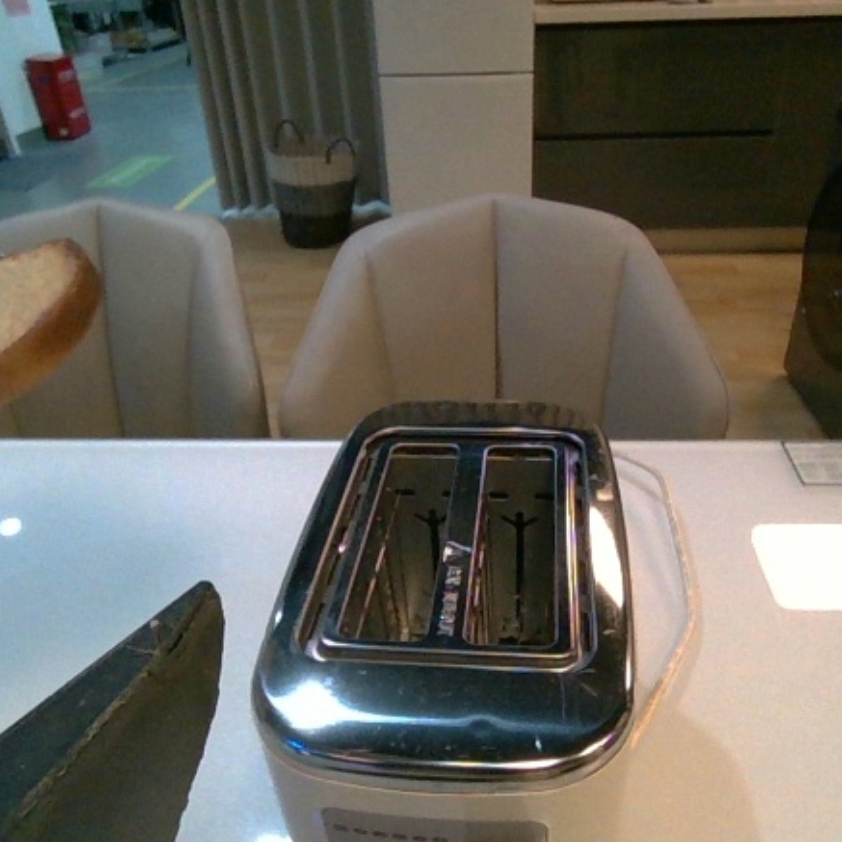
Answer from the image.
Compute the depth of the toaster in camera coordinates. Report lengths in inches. 11.2 inches
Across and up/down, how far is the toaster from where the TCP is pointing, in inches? left by 0.8 inches, then down by 5.9 inches
